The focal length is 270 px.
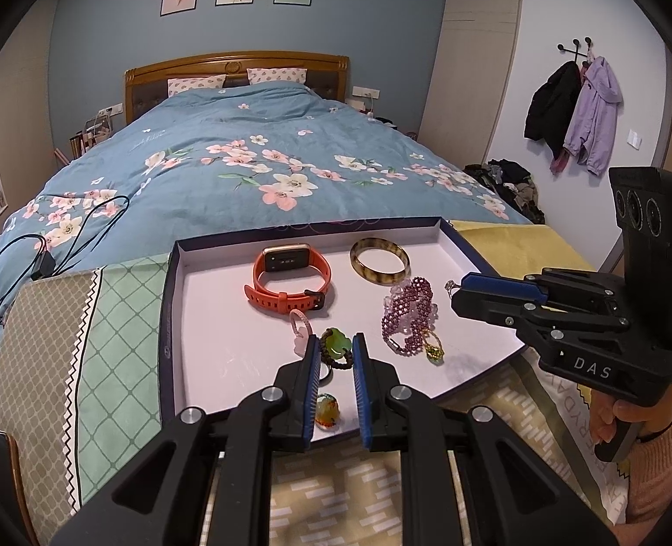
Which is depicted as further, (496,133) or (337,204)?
(496,133)

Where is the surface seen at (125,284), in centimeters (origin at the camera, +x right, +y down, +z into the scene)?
(-20.1, 1.1, 19.8)

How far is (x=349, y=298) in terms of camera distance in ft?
0.76

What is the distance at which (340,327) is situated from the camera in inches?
8.11

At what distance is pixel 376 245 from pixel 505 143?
6.167 feet

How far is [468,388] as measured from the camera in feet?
0.58

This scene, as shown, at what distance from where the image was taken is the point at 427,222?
308 millimetres

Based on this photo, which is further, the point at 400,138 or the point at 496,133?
the point at 496,133

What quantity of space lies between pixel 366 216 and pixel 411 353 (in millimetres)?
333

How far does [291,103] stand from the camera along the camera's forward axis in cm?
138.7

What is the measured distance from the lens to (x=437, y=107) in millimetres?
2005

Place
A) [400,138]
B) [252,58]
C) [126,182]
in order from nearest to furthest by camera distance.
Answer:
[126,182]
[400,138]
[252,58]

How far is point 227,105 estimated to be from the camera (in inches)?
50.14

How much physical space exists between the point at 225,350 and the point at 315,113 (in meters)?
1.61

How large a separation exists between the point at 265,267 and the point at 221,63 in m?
2.08

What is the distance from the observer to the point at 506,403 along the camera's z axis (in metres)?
0.17

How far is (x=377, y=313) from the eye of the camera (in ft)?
0.73

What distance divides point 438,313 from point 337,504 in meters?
0.18

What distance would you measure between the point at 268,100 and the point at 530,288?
173.1 cm

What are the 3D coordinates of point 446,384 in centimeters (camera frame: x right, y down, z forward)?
(8.3, 8.4, 17.8)

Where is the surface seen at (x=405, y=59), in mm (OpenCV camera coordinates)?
(626, -1922, 1779)

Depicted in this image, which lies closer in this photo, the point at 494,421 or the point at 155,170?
the point at 494,421

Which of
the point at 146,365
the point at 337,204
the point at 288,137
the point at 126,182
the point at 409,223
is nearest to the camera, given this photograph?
the point at 146,365
